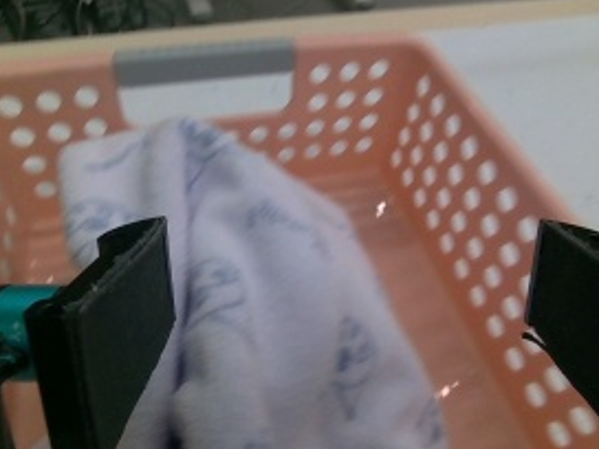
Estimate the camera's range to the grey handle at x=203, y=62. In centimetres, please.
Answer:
Approx. 21.1cm
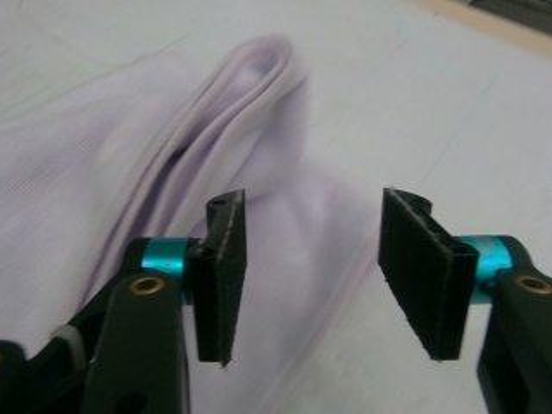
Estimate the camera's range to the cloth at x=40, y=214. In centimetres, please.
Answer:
Approx. 19.2cm
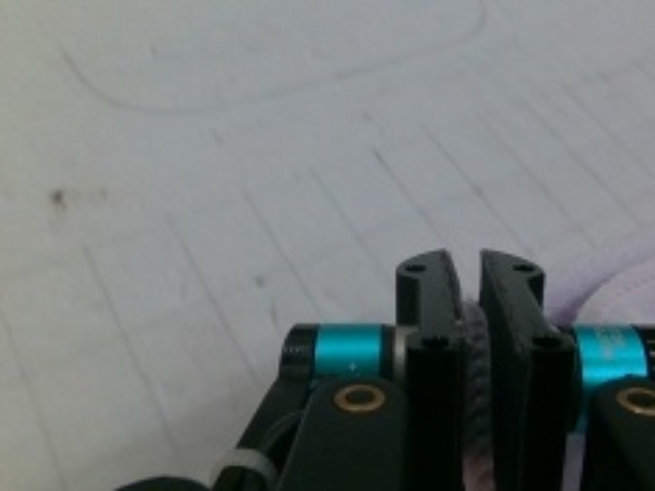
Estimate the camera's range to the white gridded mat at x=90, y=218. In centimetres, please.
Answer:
Approx. 15.1cm
